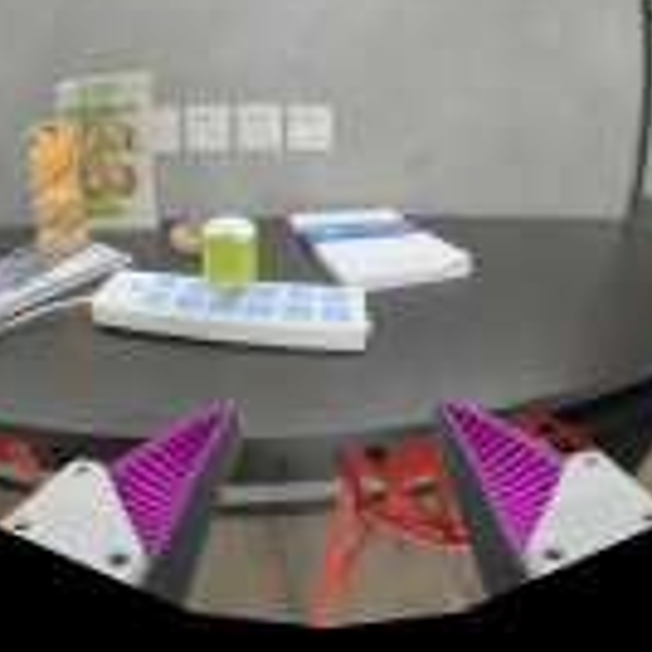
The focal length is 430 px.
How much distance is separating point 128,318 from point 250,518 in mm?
1128

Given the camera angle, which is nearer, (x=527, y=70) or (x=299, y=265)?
(x=299, y=265)

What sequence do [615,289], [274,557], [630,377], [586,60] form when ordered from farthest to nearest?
1. [274,557]
2. [586,60]
3. [615,289]
4. [630,377]

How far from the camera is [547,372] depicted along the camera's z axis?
429mm

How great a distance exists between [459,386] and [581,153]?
917 mm

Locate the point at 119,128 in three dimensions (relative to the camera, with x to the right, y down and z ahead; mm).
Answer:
(-412, -368, 699)

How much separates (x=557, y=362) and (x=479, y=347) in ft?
0.319

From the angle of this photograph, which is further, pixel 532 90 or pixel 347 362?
pixel 532 90

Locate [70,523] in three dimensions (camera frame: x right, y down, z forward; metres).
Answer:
(-0.056, 0.048, 0.074)

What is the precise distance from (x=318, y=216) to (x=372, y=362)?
0.470m

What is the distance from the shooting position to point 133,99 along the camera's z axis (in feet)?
2.214

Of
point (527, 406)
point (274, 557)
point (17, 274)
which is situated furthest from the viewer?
point (274, 557)

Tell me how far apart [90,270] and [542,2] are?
114.6 cm

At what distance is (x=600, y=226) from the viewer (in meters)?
0.916

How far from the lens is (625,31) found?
0.760 m

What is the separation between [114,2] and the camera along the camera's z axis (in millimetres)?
593

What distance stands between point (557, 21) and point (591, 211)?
550 mm

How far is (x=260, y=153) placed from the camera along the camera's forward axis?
32.26 inches

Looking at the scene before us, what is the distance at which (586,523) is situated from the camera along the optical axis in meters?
0.071

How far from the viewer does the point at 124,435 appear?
338 mm

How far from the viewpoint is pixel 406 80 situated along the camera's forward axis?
0.784m

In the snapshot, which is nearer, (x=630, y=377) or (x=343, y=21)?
(x=630, y=377)

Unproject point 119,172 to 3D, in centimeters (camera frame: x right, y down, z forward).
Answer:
(-41.8, -28.9, 74.0)
